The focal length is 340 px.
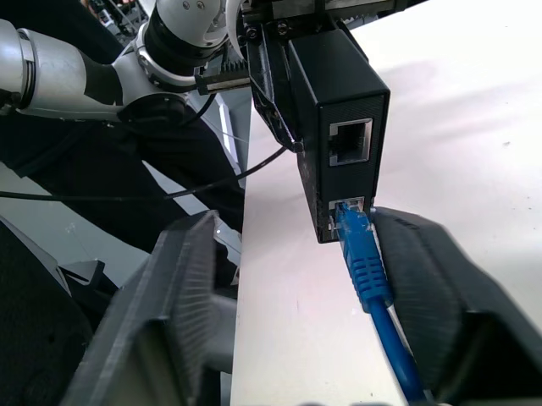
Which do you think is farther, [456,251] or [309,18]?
[309,18]

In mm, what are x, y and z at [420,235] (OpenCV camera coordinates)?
(34, 7, 73)

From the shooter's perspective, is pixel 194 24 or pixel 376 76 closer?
pixel 376 76

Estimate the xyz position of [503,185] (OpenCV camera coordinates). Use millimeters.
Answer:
(174, -12, 241)

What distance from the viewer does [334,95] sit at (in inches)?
3.60

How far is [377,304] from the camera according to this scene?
8.2 cm

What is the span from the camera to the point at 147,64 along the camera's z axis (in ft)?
0.91

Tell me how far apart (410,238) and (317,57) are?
2.53 inches

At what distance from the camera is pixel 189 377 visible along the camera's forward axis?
0.07m

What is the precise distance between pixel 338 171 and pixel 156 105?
0.807ft

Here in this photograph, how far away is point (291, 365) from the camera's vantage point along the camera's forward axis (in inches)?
8.48

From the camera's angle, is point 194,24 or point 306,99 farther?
point 194,24

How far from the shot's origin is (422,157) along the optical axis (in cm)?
29.3

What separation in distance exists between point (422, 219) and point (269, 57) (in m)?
0.08

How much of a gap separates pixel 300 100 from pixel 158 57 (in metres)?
0.21

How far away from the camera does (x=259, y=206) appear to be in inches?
13.17

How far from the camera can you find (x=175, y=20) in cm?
23.7
